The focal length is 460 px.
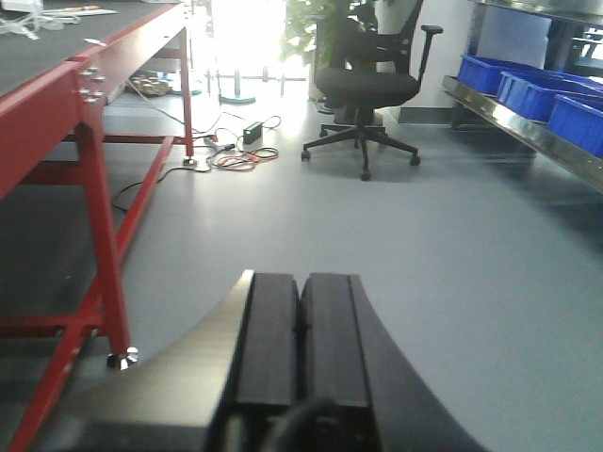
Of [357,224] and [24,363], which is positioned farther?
[357,224]

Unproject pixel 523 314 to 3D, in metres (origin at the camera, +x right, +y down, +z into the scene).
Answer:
(0.746, 0.354, 1.507)

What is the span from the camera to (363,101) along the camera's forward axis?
2188mm

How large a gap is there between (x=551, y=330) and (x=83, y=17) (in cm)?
168.1

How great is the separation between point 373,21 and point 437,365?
7.872 feet

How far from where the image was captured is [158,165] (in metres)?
2.065

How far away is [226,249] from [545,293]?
1134mm

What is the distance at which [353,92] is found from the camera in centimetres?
216.0

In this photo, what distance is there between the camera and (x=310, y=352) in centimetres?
9.2

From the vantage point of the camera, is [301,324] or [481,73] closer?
[301,324]

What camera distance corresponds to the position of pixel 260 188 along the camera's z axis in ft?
7.310

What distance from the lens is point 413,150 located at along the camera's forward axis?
2540mm

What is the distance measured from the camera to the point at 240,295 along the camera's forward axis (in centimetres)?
11.1

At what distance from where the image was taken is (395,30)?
2.736 m

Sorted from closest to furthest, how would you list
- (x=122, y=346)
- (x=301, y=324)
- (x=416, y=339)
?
(x=301, y=324), (x=122, y=346), (x=416, y=339)

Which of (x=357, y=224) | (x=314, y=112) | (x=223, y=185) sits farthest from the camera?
(x=314, y=112)

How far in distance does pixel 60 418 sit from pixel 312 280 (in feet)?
0.201

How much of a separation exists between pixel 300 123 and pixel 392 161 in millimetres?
759

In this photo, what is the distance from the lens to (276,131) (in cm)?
291.7

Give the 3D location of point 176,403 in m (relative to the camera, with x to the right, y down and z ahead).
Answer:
(-0.017, 0.030, 0.071)

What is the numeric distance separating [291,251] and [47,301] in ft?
2.730

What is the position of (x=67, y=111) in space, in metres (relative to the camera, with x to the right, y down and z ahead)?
(-0.364, -0.152, 0.762)

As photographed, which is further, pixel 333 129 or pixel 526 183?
pixel 333 129
